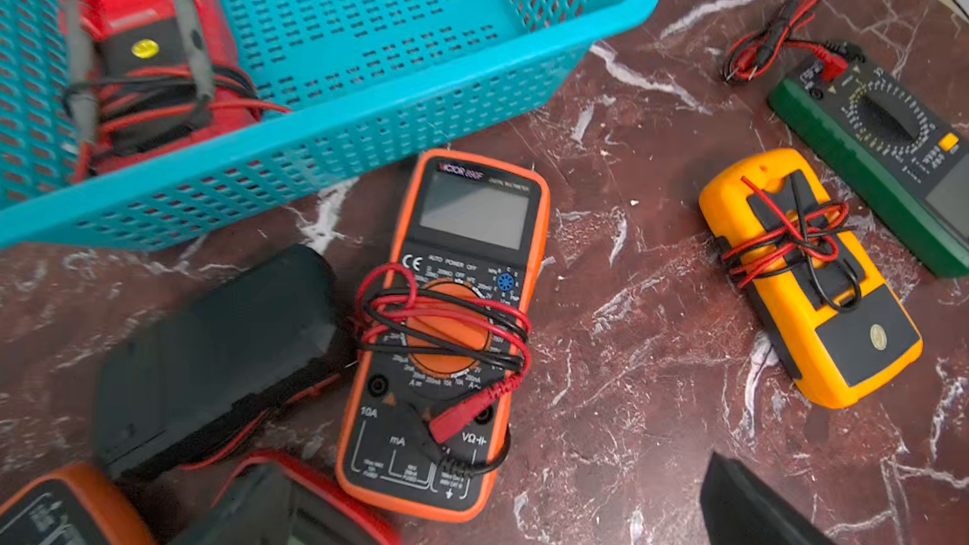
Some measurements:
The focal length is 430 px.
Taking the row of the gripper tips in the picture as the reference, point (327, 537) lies below it.
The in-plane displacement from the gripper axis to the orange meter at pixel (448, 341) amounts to 0.9 inches left and 2.0 inches down.
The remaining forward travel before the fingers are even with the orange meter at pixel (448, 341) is 4.0 inches.
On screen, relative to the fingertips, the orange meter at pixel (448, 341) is higher.
